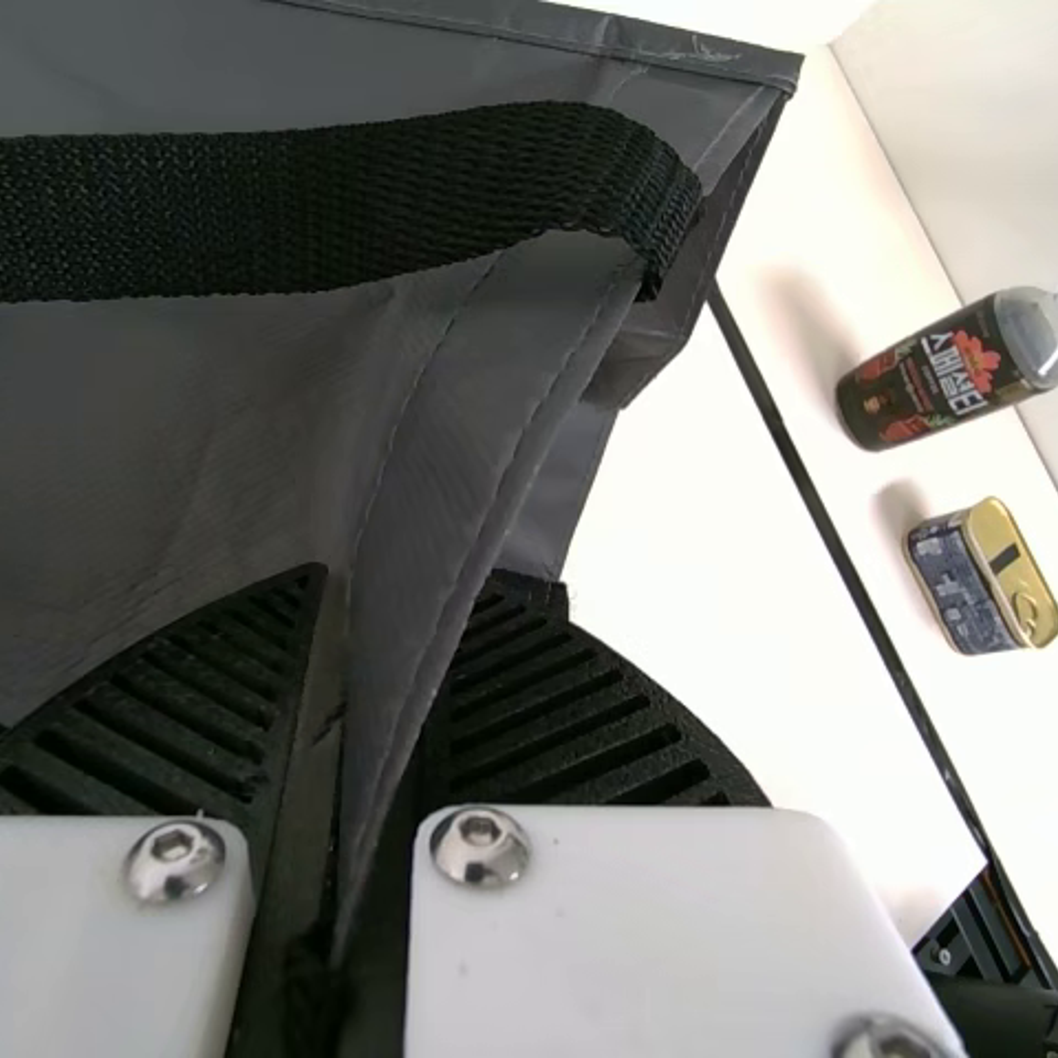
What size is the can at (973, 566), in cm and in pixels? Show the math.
Real size: about 9.3 cm
Endpoints: (946, 514), (1016, 647)
Apparent size = sqrt((1016 - 946)^2 + (647 - 514)^2) = 150 px
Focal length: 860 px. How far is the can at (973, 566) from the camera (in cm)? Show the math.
Depth = focal length * real size / apparent size = 860 * 9.3 / 150 = 53.3 cm
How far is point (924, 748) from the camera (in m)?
0.53
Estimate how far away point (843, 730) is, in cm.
50.0
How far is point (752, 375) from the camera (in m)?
0.56
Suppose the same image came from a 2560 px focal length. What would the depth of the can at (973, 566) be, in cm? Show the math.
Depth = focal length * real size / apparent size = 2560 * 9.3 / 150 = 158.7 cm
